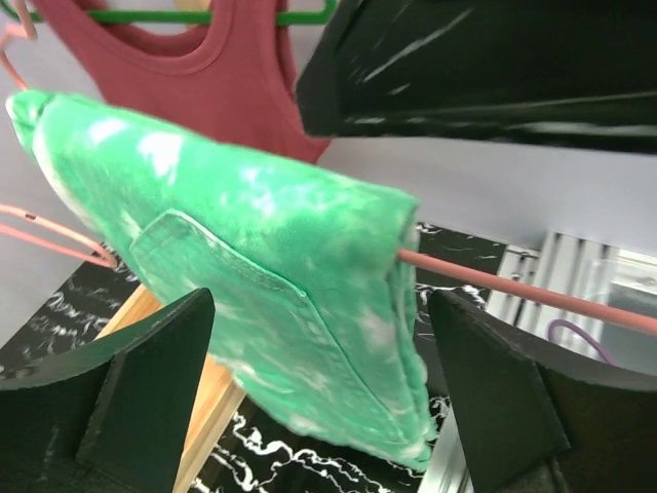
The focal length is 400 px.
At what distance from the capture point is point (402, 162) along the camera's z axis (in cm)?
60.8

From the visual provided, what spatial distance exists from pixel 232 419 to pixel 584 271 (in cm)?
50.6

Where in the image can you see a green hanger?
(124, 15)

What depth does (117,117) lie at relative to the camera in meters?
0.197

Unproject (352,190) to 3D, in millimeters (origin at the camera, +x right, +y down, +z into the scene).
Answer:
(8, -21, 141)

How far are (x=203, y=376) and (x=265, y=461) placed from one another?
0.149m

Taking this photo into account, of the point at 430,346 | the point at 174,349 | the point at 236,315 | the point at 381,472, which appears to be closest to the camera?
the point at 174,349

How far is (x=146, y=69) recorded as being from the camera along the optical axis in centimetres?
46.8

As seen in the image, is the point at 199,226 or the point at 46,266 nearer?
the point at 199,226

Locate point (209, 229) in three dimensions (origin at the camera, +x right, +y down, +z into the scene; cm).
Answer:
(-4.9, -0.8, 16.3)

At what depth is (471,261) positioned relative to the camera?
1.914 ft

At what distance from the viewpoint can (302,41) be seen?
1.439 ft

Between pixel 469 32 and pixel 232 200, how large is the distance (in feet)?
0.365

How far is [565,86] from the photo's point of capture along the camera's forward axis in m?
0.060

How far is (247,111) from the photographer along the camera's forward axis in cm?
49.1

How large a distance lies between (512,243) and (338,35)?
59.3 cm

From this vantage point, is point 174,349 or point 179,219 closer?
point 174,349

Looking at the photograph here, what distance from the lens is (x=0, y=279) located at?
656mm
